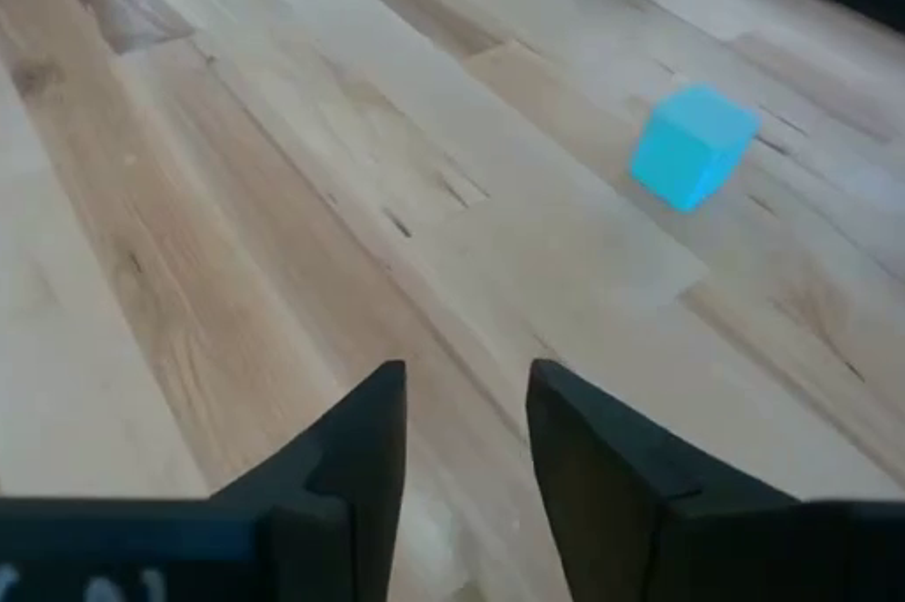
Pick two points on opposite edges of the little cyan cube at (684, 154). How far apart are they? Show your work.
Real span ≈ 4.1 cm
Endpoints: (659, 196), (721, 95)
Apparent span = √((721 − 659)² + (196 − 95)²) = 119 px
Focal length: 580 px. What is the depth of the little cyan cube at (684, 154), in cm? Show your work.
Distance from the camera = focal length × real span ÷ apparent span = 580 × 4.1 ÷ 119 = 20.0 cm
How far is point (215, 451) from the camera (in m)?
0.152
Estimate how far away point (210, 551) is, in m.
0.036
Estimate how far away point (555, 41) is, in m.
0.283
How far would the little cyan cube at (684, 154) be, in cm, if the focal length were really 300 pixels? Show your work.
Distance from the camera = focal length × real span ÷ apparent span = 300 × 4.1 ÷ 119 = 10.3 cm
